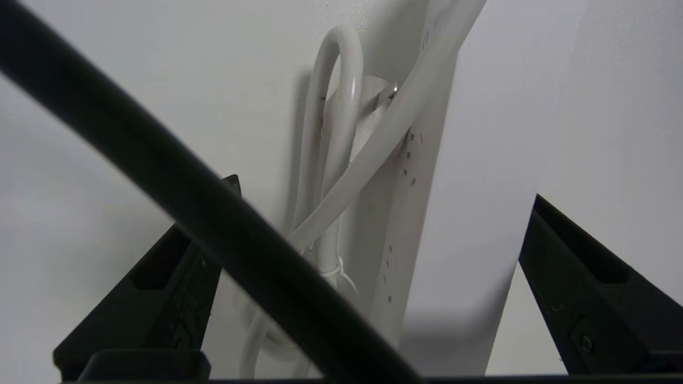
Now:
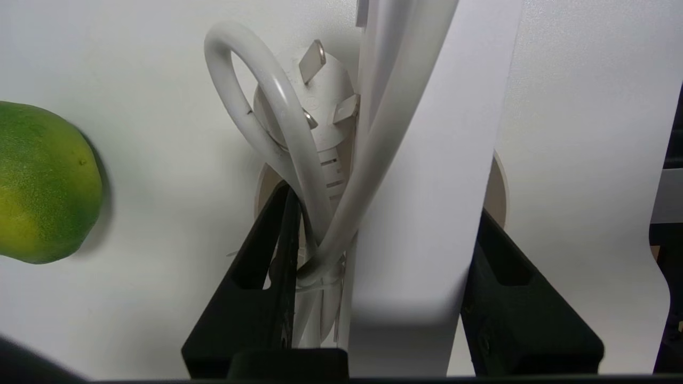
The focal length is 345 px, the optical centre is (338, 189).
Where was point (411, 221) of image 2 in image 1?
moved
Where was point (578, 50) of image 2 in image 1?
out of view
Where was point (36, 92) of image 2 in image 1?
out of view
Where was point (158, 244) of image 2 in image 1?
out of view
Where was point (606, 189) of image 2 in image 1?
out of view
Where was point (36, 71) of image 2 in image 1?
out of view
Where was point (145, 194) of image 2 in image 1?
out of view
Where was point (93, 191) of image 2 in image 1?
out of view
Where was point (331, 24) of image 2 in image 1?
out of view
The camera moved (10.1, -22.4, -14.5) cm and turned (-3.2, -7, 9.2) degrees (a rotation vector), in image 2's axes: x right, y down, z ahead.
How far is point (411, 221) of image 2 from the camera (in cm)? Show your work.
In image 1: it moved, so can't triangulate
Estimated depth ≈ 8.3 cm
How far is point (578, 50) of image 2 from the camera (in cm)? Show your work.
In image 1: out of view, so can't triangulate
Estimated depth ≈ 18.8 cm
